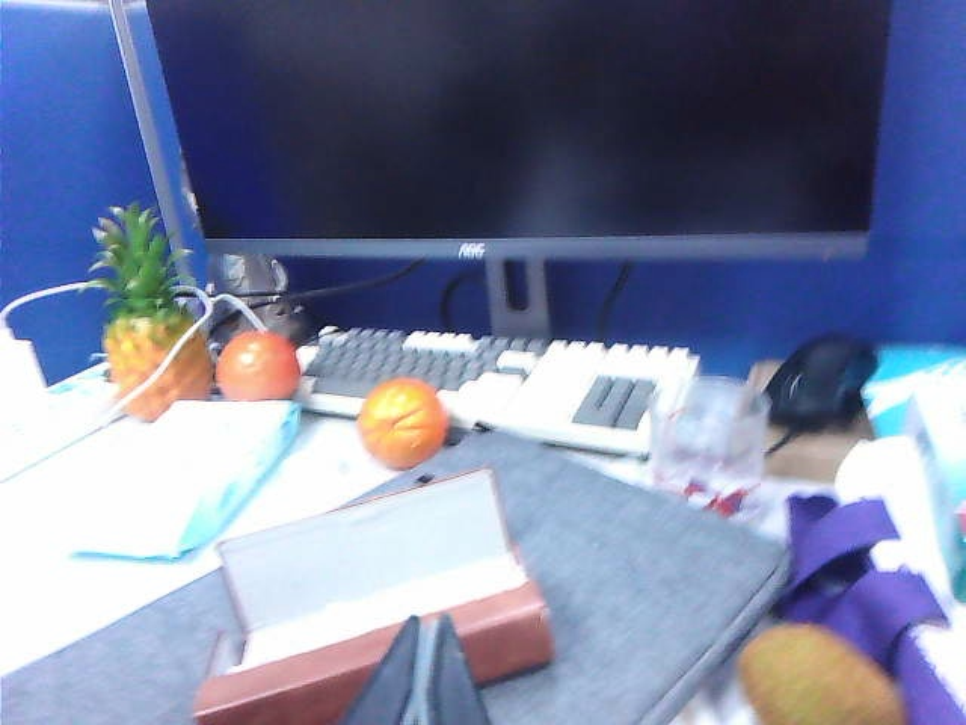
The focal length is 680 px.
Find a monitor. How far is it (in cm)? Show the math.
Position in the image: (491, 129)
Edges: (178, 129), (876, 129)
Span in pixels = 876 - 178 = 698 px
Real span ~ 60.5 cm
Depth = focal length * real span / span in pixels = 680 * 60.5 / 698 = 58.9 cm
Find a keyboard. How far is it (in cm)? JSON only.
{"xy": [571, 393], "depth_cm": 61.5}
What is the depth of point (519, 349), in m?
0.69
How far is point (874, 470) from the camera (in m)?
0.40
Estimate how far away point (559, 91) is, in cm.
52.5
